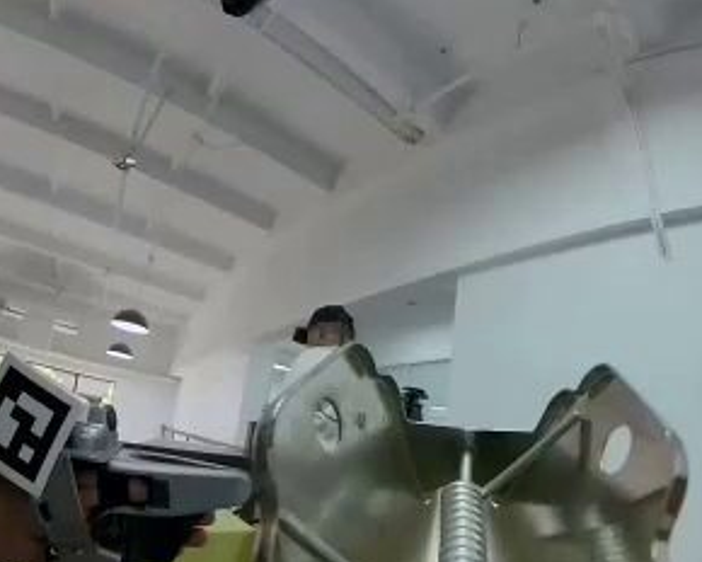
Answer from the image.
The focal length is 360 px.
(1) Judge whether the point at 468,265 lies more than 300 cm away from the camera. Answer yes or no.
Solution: no
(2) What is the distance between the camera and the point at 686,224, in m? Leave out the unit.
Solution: 1.048
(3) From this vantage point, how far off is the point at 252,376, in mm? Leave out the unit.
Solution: 5081
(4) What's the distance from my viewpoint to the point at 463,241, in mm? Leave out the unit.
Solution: 1981
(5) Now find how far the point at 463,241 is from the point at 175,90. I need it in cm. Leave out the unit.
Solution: 279.0
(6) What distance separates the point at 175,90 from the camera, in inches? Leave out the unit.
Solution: 123.3
